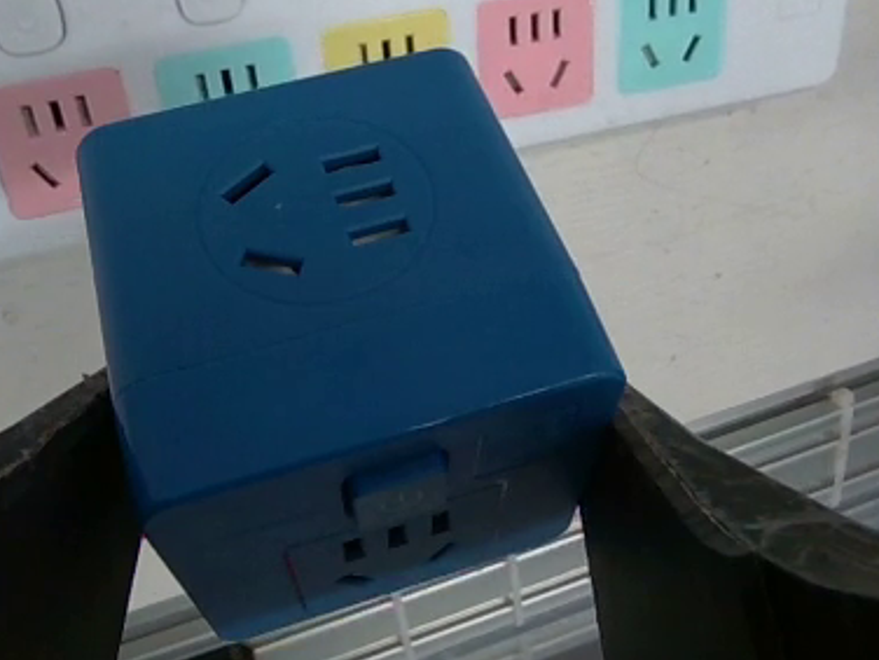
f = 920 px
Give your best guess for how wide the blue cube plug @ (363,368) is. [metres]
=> 0.058 metres
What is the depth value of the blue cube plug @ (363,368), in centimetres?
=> 10.6 centimetres
